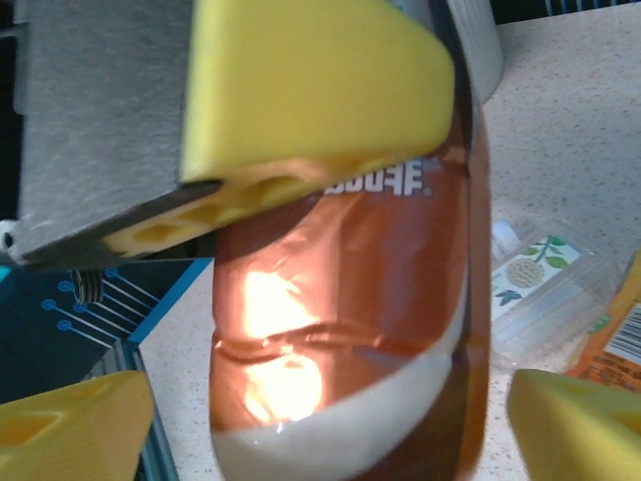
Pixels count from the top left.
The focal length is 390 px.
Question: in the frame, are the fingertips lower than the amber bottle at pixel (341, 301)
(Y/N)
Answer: Y.

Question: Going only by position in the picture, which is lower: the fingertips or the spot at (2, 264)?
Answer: The fingertips.

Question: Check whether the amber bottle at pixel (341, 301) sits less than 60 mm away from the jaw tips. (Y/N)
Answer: Y.

